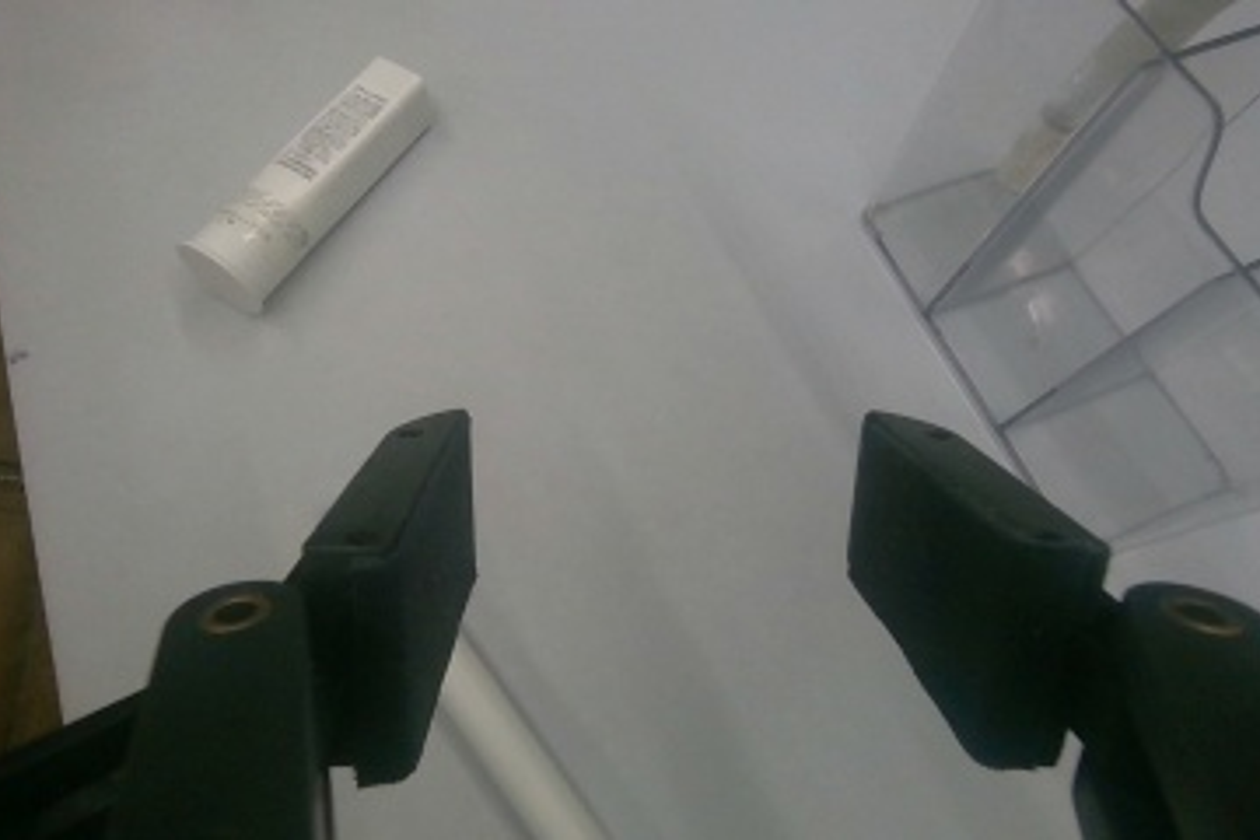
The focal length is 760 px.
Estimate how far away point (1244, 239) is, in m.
0.193
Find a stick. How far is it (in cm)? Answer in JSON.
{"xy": [516, 743], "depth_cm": 17.8}
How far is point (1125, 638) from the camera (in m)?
0.063
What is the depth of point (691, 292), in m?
0.235
